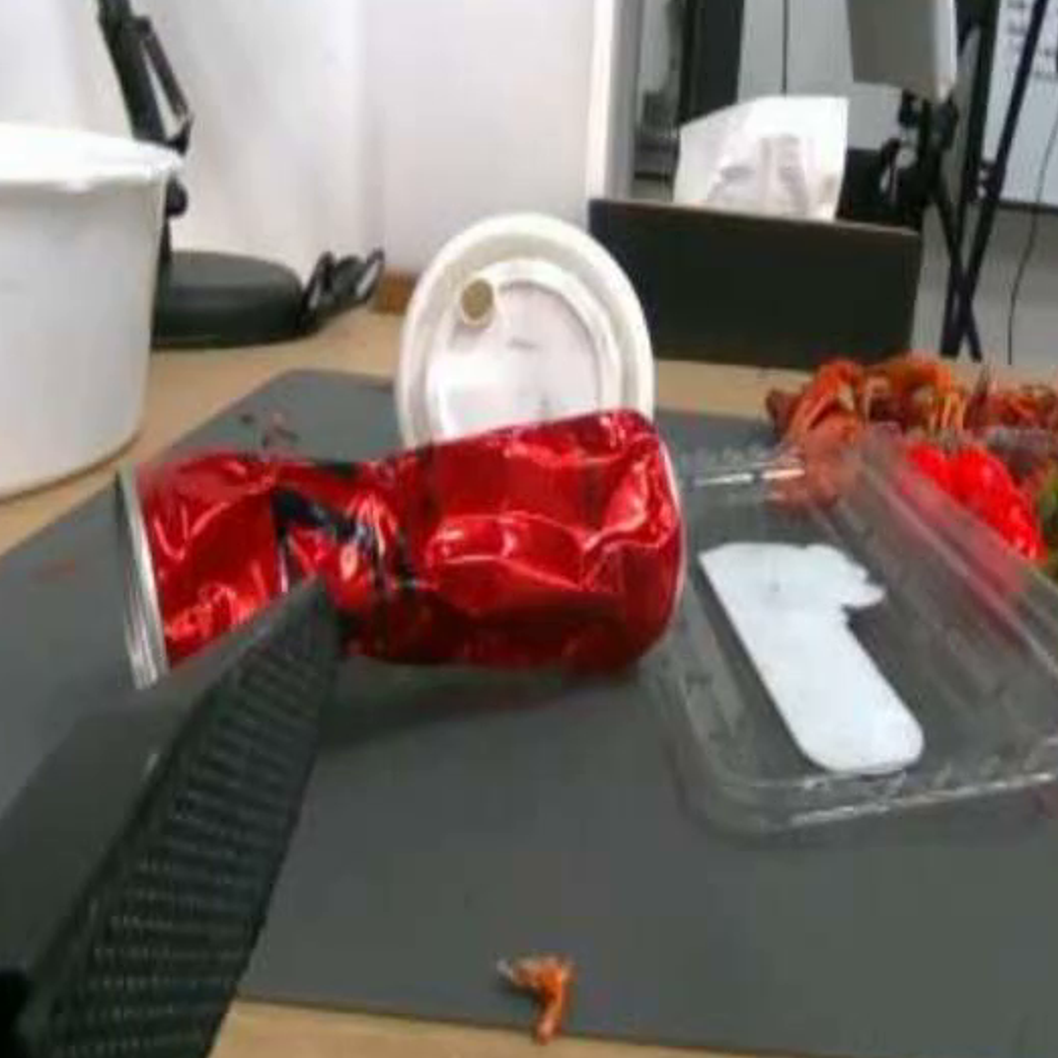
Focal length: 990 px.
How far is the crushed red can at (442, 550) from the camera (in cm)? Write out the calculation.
Actual size ≈ 12.8 cm
Endpoints: (130, 570), (682, 536)
Size in the image = √((682 - 130)² + (570 - 536)²) = 553 px
Depth = focal length × actual size / size in the image = 990 × 12.8 / 553 = 22.9 cm
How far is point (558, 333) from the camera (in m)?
0.327
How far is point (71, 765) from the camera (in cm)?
8.0
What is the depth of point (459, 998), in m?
0.171
